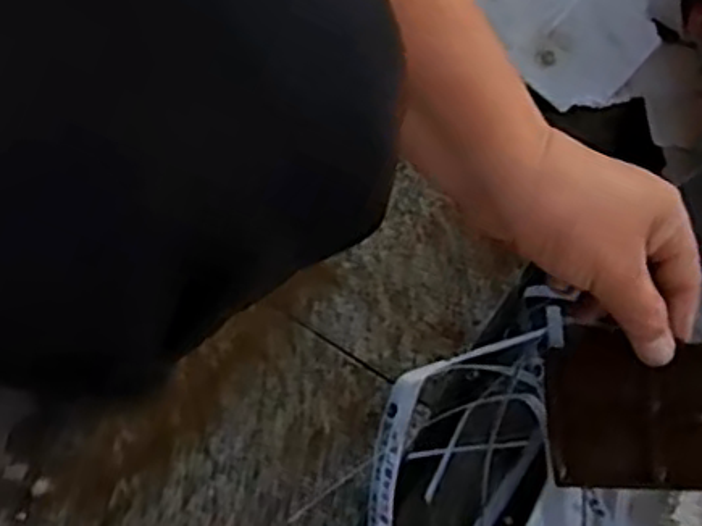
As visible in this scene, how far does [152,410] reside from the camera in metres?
0.606

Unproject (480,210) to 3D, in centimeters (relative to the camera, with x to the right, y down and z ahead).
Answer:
(5.6, -2.3, 40.5)

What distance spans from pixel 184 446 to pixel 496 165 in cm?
31.3

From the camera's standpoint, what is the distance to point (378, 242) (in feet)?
2.135

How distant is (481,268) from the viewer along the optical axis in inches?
25.23

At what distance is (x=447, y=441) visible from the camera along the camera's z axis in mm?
663

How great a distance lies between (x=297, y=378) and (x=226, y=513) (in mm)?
96

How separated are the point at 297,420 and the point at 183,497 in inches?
3.36

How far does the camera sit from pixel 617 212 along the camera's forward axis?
1.305 feet

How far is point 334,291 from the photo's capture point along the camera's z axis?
0.638m

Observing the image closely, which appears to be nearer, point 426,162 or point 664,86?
point 426,162

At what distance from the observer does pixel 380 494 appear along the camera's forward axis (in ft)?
1.870

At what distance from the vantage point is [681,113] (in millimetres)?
680

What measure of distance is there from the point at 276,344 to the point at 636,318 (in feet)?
0.886

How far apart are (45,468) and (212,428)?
4.15 inches

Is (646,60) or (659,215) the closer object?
(659,215)

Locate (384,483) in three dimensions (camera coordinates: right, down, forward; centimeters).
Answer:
(2.1, 13.4, 56.9)

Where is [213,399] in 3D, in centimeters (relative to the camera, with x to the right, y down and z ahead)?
(-8.9, 8.8, 60.7)

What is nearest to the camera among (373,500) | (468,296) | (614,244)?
(614,244)

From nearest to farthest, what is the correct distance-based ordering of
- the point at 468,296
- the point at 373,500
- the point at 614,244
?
the point at 614,244 → the point at 373,500 → the point at 468,296

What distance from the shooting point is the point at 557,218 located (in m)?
0.389

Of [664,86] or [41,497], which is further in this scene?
[664,86]

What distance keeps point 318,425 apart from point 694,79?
1.218 ft
